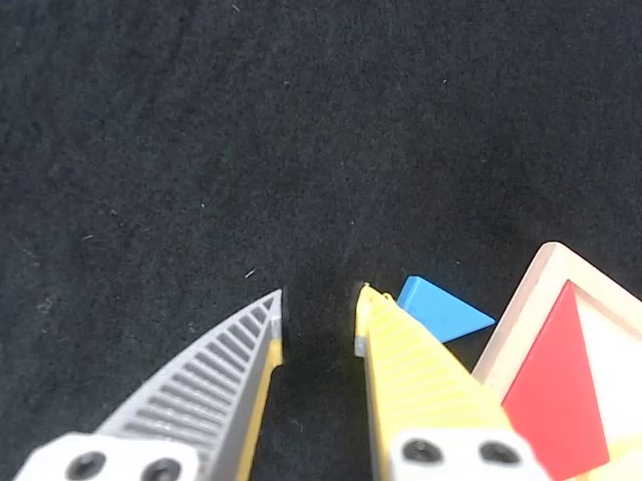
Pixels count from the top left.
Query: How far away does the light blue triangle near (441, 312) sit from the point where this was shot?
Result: Roughly 0.155 metres.
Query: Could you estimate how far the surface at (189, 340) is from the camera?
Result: Roughly 0.147 metres.
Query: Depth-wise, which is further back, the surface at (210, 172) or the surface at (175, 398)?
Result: The surface at (210, 172).
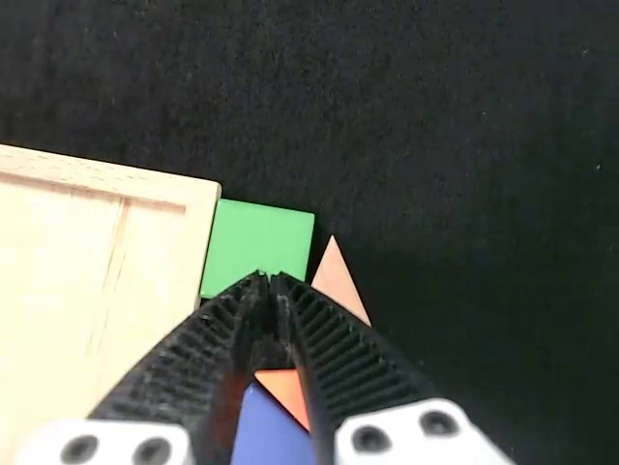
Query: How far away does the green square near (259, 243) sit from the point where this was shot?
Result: Roughly 0.155 metres.
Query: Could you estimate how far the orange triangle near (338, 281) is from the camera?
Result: Roughly 0.156 metres.
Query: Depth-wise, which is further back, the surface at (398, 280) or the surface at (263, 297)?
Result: The surface at (398, 280).
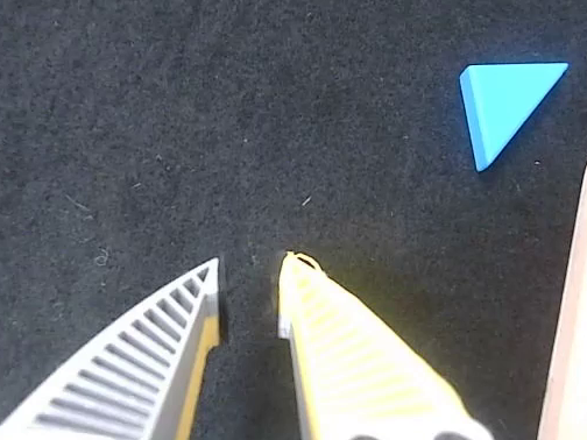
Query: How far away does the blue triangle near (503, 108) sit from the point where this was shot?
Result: Roughly 0.167 metres.
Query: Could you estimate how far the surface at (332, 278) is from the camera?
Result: Roughly 0.158 metres.
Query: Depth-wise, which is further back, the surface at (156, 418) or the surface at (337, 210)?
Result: The surface at (337, 210).
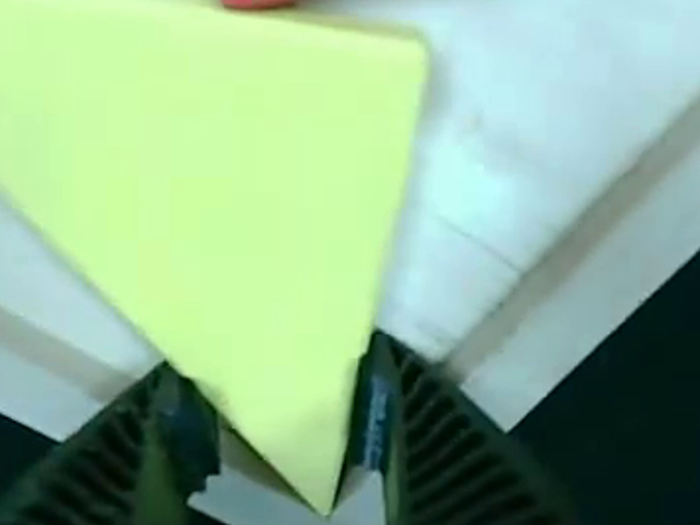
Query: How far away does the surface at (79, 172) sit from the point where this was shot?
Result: Roughly 0.114 metres.
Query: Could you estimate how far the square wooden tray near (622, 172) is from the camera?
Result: Roughly 0.118 metres.
